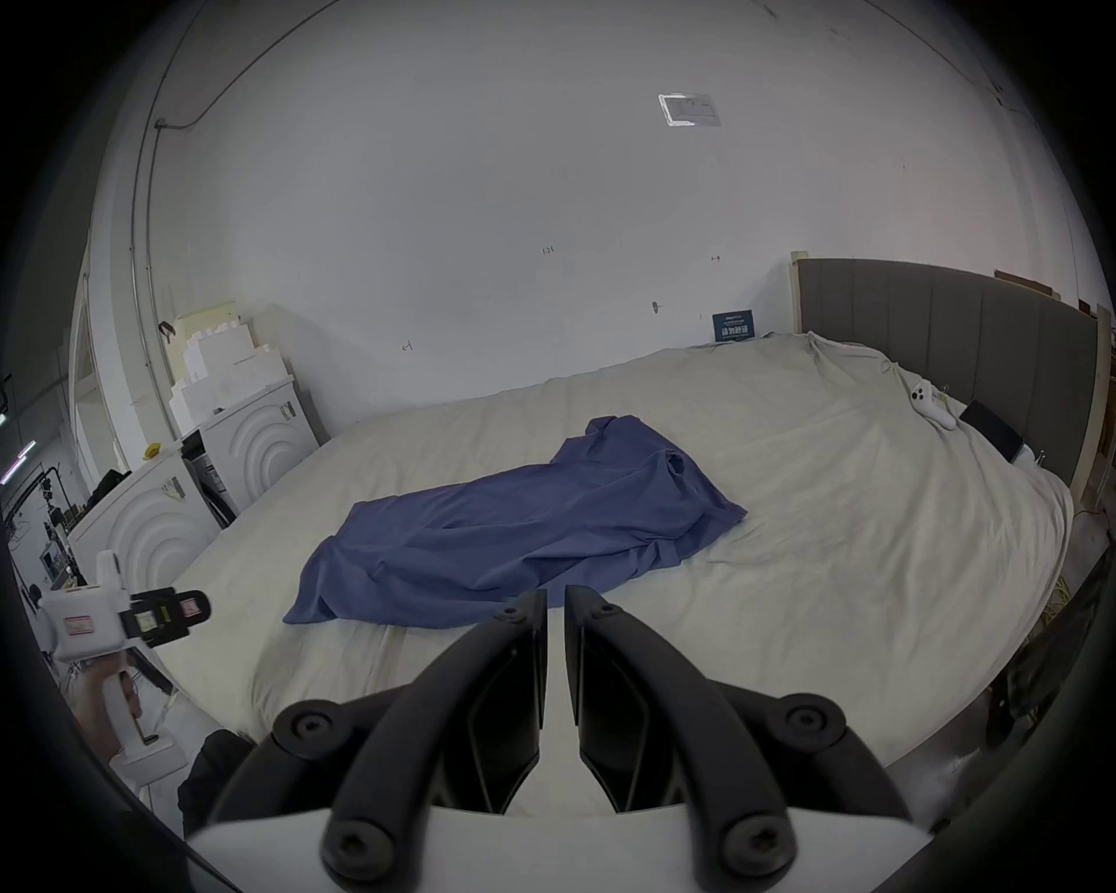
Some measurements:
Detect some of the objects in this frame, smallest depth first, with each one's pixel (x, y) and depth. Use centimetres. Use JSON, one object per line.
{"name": "blue cloth garment", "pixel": [618, 502], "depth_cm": 41.9}
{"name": "dark blue box", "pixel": [734, 325], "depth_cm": 112.0}

